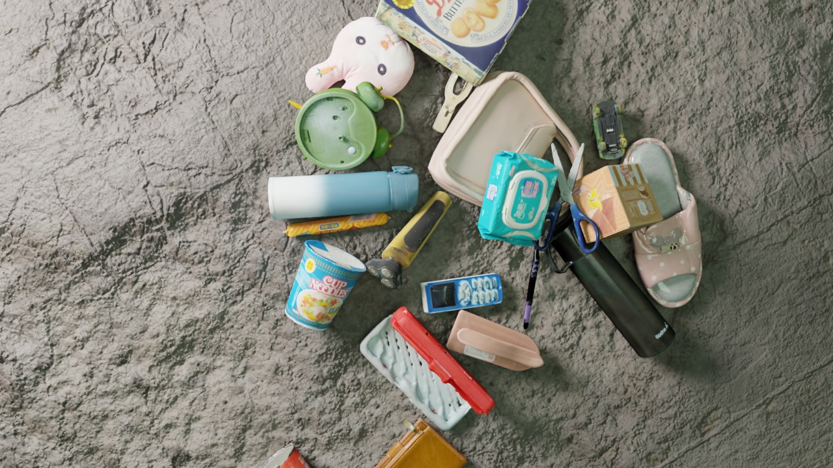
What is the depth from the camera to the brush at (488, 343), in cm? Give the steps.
Edges: (452, 327), (543, 363)
True span across the line of sight ≈ 15.1 cm
Span in pixels = sqrt((543 - 452)^2 + (363 - 327)^2) = 98 px
Focal length ≈ 600 px
Depth = focal length * true span / span in pixels = 600 * 15.1 / 98 = 92.4 cm
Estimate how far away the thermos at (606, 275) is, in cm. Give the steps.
Edges: (558, 222), (662, 350)
True span across the line of sight ≈ 25.7 cm
Span in pixels = sqrt((662 - 558)^2 + (350 - 222)^2) = 165 px
Depth = focal length * true span / span in pixels = 600 * 25.7 / 165 = 93.5 cm
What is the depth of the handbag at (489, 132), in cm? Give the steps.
Edges: (438, 185), (546, 100)
True span across the line of sight ≈ 21.0 cm
Span in pixels = sqrt((546 - 438)^2 + (185 - 100)^2) = 137 px
Depth = focal length * true span / span in pixels = 600 * 21.0 / 137 = 92.0 cm
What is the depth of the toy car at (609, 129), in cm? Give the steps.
Edges: (603, 101), (615, 159)
True span across the line of sight ≈ 9.3 cm
Span in pixels = sqrt((615 - 603)^2 + (159 - 101)^2) = 59 px
Depth = focal length * true span / span in pixels = 600 * 9.3 / 59 = 94.6 cm
